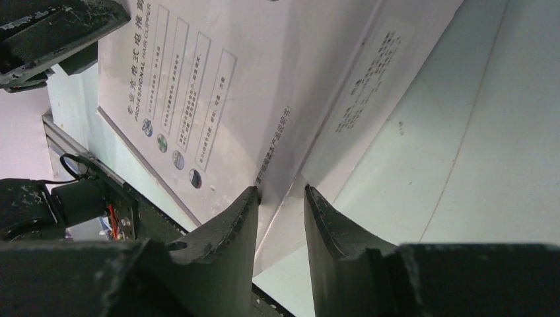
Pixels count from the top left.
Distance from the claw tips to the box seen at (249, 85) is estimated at 0.06 m.
